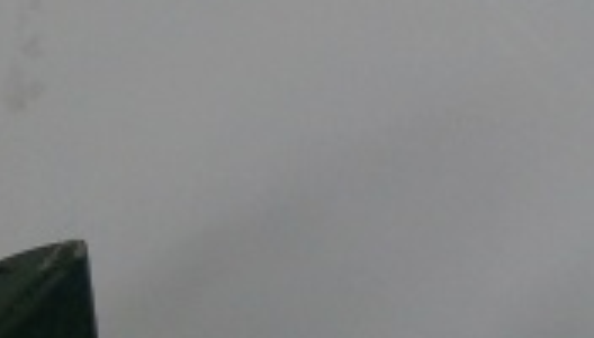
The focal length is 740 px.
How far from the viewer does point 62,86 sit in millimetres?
233

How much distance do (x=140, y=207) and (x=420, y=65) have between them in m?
0.086

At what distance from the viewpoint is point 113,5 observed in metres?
0.254

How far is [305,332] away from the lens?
0.161 m

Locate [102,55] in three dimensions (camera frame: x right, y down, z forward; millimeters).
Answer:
(-60, -35, 238)

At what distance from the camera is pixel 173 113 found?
215mm

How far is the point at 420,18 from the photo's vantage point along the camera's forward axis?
0.219 metres

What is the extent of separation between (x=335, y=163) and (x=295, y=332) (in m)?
0.048

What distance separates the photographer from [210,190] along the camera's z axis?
19.4 cm

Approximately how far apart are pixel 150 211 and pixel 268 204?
0.104 ft

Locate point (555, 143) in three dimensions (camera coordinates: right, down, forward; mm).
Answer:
(65, -6, 179)

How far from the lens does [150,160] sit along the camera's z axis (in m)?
0.205

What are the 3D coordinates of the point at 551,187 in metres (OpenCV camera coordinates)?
(0.061, 0.005, 0.172)

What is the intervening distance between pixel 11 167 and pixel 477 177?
130mm

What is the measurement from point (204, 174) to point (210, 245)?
2.3 centimetres

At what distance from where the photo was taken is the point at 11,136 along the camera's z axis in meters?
0.223

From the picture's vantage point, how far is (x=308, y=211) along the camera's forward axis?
7.19 inches
